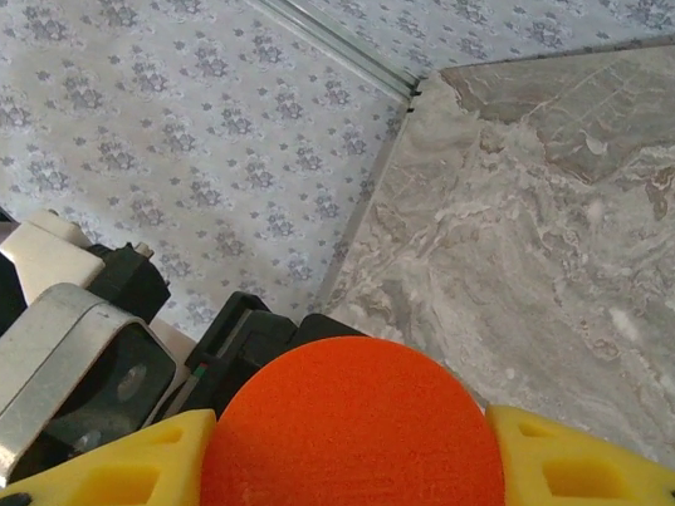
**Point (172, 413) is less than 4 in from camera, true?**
no

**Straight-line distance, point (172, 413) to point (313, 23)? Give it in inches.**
27.4 in

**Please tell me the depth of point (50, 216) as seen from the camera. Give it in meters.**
0.138 m

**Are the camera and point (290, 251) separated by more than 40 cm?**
yes

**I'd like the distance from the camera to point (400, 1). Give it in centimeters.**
59.8 cm

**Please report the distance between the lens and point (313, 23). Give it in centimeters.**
73.0 cm

